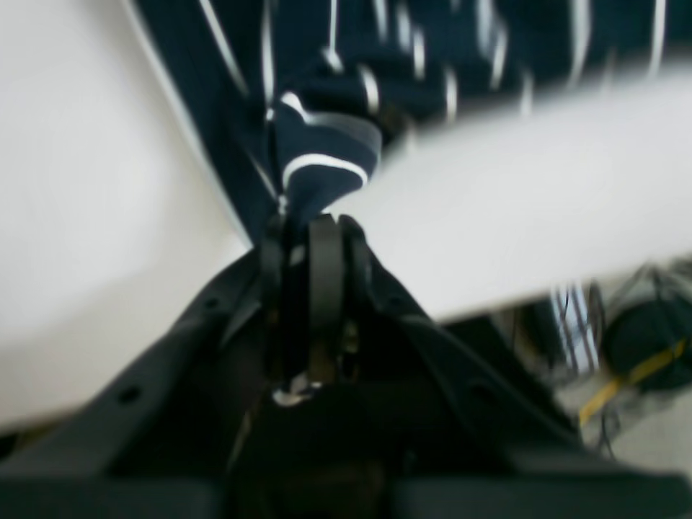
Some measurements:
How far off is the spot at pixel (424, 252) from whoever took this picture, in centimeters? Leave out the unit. 18
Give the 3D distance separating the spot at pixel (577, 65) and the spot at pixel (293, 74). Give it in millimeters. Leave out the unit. 108
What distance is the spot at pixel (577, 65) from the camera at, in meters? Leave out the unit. 0.16
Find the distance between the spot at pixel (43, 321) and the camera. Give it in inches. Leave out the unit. 8
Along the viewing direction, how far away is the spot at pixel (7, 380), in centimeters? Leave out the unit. 21
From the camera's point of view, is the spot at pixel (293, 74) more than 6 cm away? Yes
